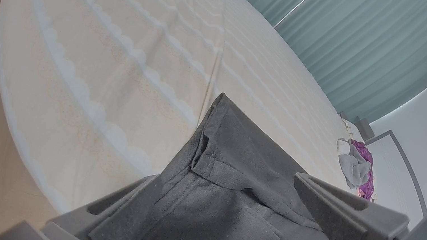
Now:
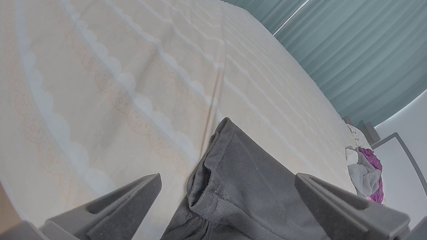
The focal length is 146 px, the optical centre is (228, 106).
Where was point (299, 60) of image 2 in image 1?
[298, 53]
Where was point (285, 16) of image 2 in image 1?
[286, 9]
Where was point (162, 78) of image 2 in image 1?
[168, 56]
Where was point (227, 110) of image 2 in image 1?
[224, 88]
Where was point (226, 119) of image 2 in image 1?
[222, 94]
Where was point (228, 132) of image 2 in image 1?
[223, 106]
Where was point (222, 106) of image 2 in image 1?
[219, 84]
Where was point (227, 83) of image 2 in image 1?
[224, 65]
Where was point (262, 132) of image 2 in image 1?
[254, 110]
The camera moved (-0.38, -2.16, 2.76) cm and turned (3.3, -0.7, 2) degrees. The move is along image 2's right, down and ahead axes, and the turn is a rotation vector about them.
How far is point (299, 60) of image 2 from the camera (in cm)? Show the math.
Same point in image 1: (298, 53)
Lens distortion: too large to triangulate
Depth ~ 143.0 cm
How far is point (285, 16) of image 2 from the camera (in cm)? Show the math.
Same point in image 1: (286, 9)
Lens distortion: too large to triangulate
Depth ~ 128.8 cm
